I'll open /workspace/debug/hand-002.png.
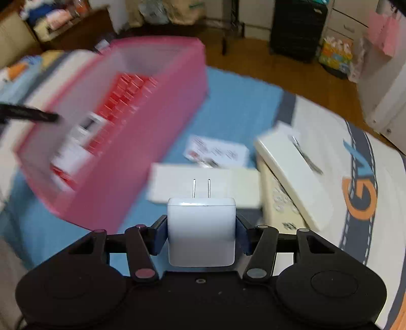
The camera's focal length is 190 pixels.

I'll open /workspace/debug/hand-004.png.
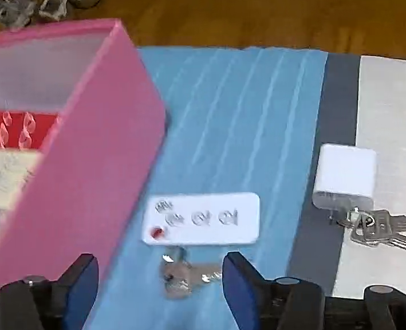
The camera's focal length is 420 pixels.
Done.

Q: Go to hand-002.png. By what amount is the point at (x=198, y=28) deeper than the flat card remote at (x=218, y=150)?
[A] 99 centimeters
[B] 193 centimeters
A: [A]
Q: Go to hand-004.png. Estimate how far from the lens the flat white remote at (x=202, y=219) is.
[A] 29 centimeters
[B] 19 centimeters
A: [A]
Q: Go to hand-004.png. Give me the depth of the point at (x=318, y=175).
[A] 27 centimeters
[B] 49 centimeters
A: [A]
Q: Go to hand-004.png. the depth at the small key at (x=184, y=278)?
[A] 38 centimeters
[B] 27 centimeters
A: [B]
